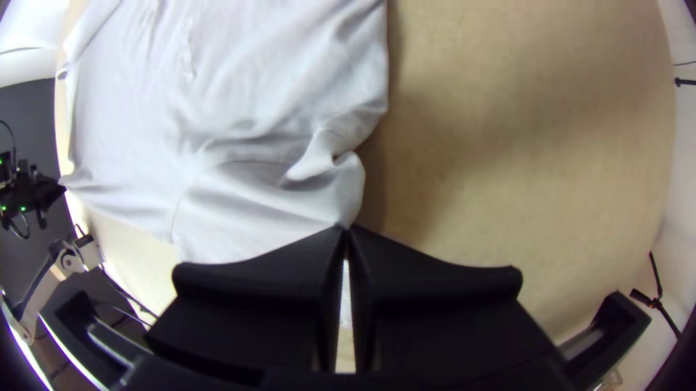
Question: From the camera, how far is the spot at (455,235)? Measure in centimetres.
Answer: Looks like 14.4 cm.

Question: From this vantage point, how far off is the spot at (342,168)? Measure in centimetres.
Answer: About 13.5 cm from the camera.

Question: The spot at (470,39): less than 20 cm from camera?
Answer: yep

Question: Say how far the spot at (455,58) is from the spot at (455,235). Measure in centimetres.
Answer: Best guess: 10.8 cm.

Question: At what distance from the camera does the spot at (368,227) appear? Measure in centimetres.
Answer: Depth: 15.5 cm.

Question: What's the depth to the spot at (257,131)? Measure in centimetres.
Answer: Depth: 14.6 cm.

